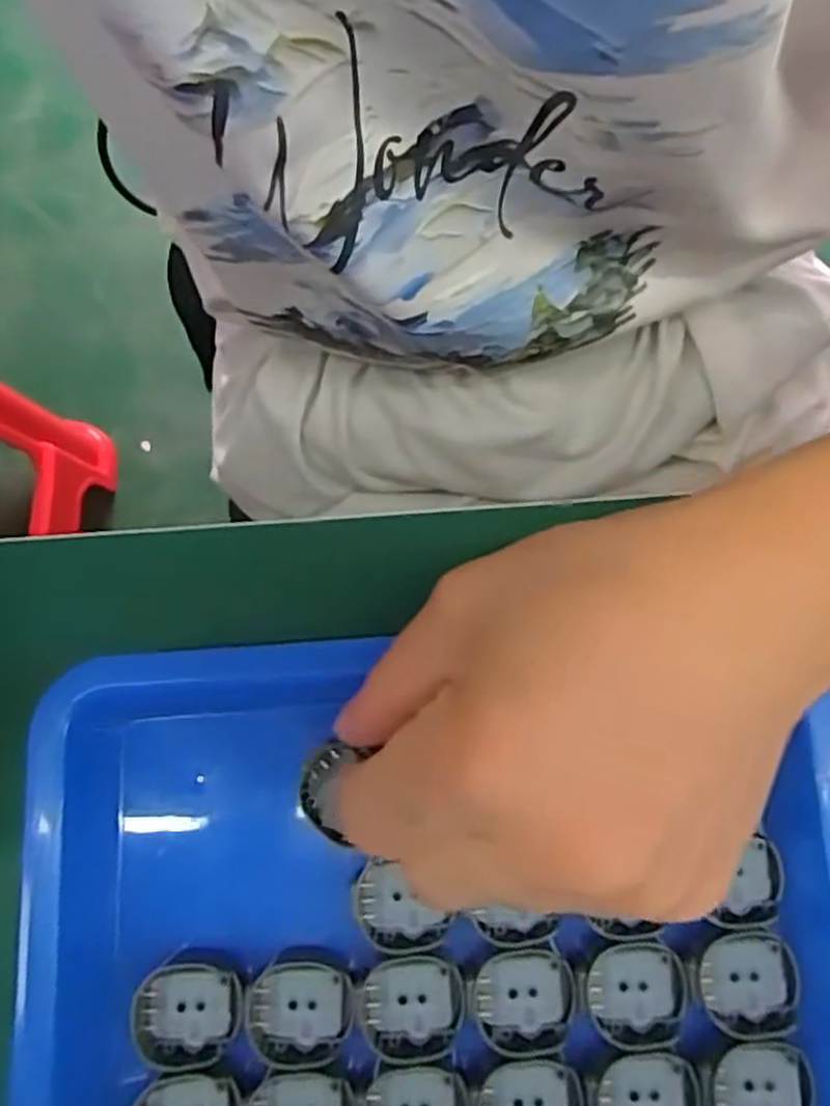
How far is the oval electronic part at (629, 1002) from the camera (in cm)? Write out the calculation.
Edges: (636, 943), (636, 1050)
Physical span ≈ 2.9 cm
Span in pixels = 1050 - 943 = 107 px
Focal length ≈ 760 px
Depth = focal length · physical span / span in pixels = 760 · 2.9 / 107 = 20.6 cm
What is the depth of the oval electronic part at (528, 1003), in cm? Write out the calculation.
Edges: (523, 949), (523, 1056)
Physical span ≈ 2.8 cm
Span in pixels = 1056 - 949 = 107 px
Depth = focal length · physical span / span in pixels = 760 · 2.8 / 107 = 19.9 cm
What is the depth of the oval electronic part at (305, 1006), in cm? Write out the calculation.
Edges: (298, 958), (298, 1069)
Physical span ≈ 3.0 cm
Span in pixels = 1069 - 958 = 111 px
Depth = focal length · physical span / span in pixels = 760 · 3.0 / 111 = 20.5 cm
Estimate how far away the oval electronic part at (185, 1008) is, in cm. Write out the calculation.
Edges: (131, 1014), (240, 1014)
Physical span ≈ 3.0 cm
Span in pixels = 240 - 131 = 109 px
Depth = focal length · physical span / span in pixels = 760 · 3.0 / 109 = 20.9 cm
